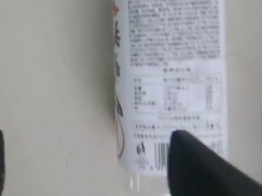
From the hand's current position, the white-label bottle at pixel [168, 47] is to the right.
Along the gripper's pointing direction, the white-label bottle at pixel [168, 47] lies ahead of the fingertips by 7.3 centimeters.
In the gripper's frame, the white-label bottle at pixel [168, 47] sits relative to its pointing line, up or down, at 1.6 centimeters up.
